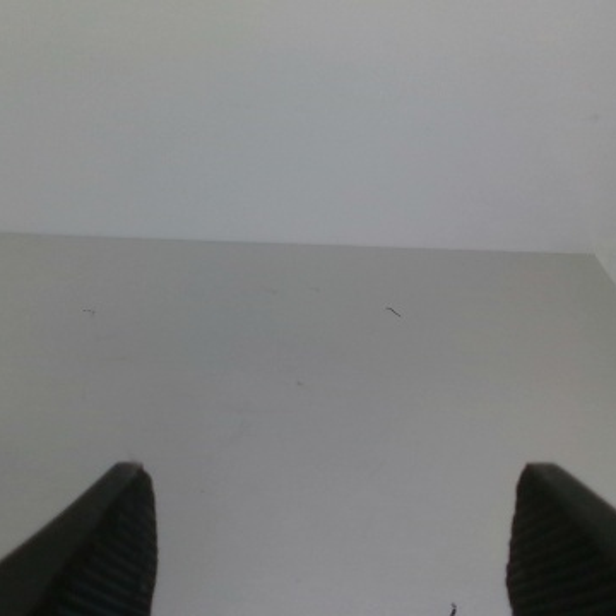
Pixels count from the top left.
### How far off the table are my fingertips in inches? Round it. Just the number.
7

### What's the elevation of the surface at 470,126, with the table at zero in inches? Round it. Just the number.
4

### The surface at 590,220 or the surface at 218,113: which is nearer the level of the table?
surface at 590,220

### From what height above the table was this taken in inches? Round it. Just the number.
10

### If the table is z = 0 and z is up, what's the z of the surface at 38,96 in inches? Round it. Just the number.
4

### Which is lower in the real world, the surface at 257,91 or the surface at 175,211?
surface at 175,211

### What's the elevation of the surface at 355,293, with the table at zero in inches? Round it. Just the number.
0

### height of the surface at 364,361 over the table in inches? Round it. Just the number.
0

